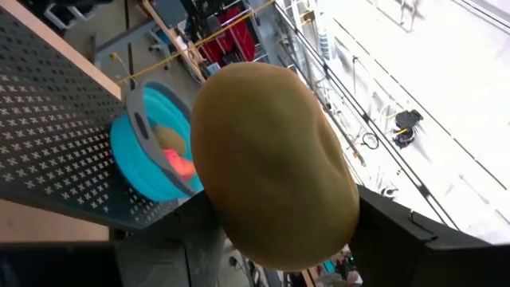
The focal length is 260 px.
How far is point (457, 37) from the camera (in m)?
2.561
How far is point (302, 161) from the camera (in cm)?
7.4
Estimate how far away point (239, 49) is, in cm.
411.6
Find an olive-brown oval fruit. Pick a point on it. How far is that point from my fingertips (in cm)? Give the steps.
Where the fingertips would meet: at (281, 188), depth ≈ 10.9 cm
Olive-brown oval fruit: at (273, 171), depth ≈ 7.4 cm
Ahead = object depth − fingertip depth = 7.4 − 10.9 = -3.5 cm
Right of the fingertips ≈ -0.5 cm
Down from the fingertips ≈ -1.1 cm
Straight-line distance = √(ahead² + right² + down²) = √((-3.5)² + (-0.5)² + (-1.1)²) = 3.7 cm
